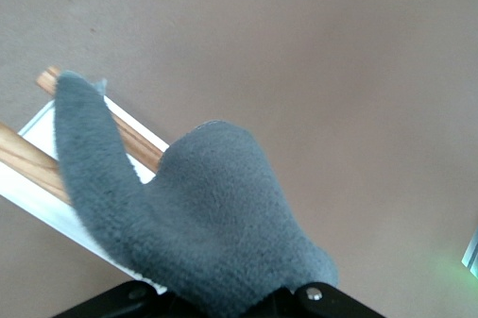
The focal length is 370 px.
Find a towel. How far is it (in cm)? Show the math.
Location: (199, 213)
Edges: (97, 244), (257, 143)
Size in pixels = sqrt((257 - 97)^2 + (244 - 143)^2) = 189 px
Physical size: about 7.2 cm
Depth = focal length * physical size / size in pixels = 370 * 7.2 / 189 = 14.1 cm
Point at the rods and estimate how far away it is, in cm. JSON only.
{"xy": [10, 154], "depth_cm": 17.0}
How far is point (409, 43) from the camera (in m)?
0.50
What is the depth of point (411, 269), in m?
0.45
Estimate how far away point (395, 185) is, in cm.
45.7
